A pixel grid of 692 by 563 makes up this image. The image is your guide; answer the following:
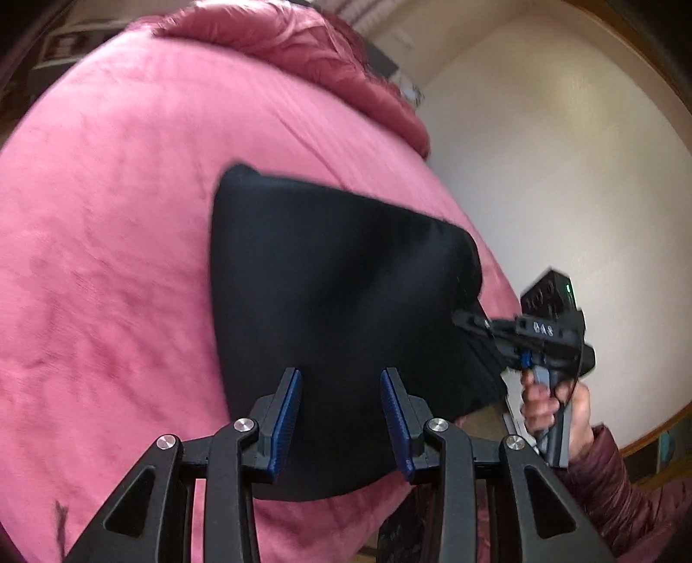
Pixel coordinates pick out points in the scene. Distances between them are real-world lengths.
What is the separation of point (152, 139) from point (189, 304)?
20.5 cm

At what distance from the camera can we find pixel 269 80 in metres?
0.519

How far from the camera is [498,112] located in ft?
4.366

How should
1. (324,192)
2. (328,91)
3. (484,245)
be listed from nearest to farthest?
(324,192) < (328,91) < (484,245)

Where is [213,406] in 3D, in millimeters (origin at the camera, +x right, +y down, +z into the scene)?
(-83, 70, 149)

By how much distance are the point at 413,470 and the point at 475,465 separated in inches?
0.79

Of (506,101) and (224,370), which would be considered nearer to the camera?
(224,370)

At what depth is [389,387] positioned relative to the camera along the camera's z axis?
10.1 centimetres

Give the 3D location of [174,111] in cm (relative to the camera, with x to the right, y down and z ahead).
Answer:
(-22.7, -25.7, 24.0)

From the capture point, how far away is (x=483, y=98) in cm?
138.0

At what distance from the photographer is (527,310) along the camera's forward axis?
11.36 inches

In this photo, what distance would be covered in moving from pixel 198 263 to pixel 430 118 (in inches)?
90.80

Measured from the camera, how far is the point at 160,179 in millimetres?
186

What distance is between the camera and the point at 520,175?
133.5cm

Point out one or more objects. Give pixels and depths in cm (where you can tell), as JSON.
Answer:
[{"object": "pink bed", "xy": [107, 260]}, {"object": "black pants", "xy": [337, 295], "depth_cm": 18.2}]

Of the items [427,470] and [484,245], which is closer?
[427,470]

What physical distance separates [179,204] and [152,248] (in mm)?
53

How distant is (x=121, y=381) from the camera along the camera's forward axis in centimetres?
11.9
